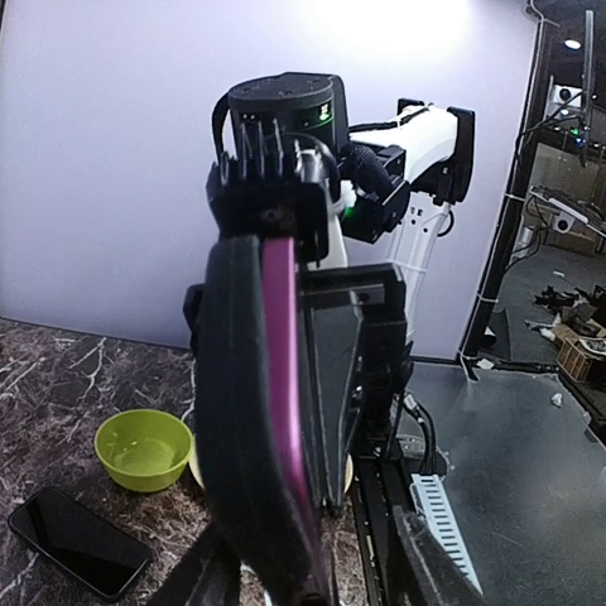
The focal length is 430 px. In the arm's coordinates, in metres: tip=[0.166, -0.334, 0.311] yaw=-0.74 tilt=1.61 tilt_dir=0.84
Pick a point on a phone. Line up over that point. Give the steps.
Phone: at (94, 552)
Where the gripper would land: below the image
Offset right in the image ≈ -0.166 m
Offset up in the image ≈ 0.158 m
Image right, in the arm's axes = (cos(yaw), sin(yaw)) = (cos(-0.74), sin(-0.74)) = (0.738, -0.674)
Image up, in the arm's axes = (-sin(yaw), cos(yaw)) = (0.674, 0.738)
Move = offset right × image right + offset up × image up = -0.166 × (0.738, -0.674) + 0.158 × (0.674, 0.738) = (-0.016, 0.228) m
New position = tip + move = (0.166, -0.334) + (-0.016, 0.228) = (0.150, -0.106) m
Distance to move = √((-0.016)² + 0.228²) = 0.229 m
Lined up to begin with (within 0.02 m)? 0.229 ≥ 0.02, so no
